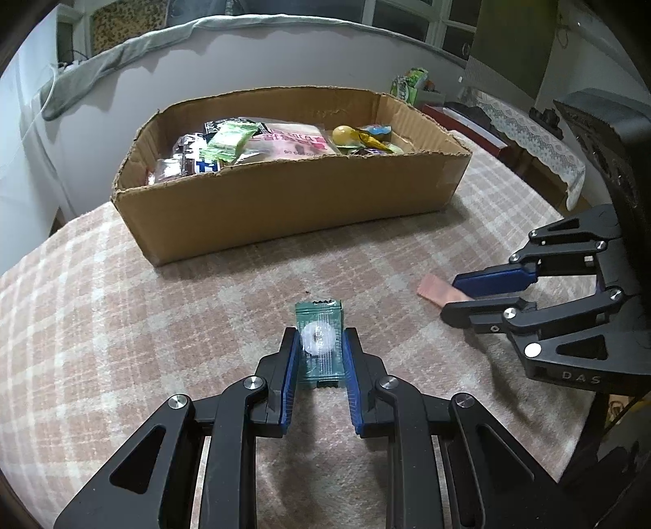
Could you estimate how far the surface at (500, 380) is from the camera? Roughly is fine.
Approximately 12 cm.

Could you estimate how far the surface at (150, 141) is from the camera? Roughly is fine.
Approximately 16 cm.

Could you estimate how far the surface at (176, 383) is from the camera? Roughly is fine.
Approximately 11 cm.

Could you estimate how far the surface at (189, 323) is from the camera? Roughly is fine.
Approximately 13 cm.

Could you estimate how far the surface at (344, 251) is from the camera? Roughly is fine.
Approximately 17 cm.

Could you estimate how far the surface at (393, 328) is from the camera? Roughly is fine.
Approximately 14 cm.

